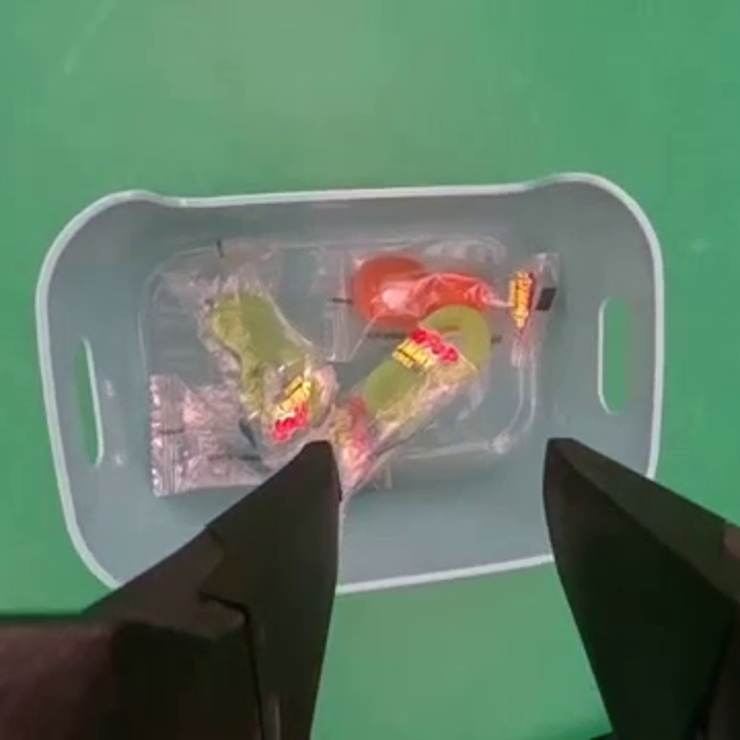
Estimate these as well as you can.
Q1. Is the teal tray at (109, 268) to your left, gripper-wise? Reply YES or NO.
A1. YES

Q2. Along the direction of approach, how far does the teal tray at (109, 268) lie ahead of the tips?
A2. 7.7 centimeters

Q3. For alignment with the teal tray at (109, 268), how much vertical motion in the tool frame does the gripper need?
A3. 1.9 centimeters up

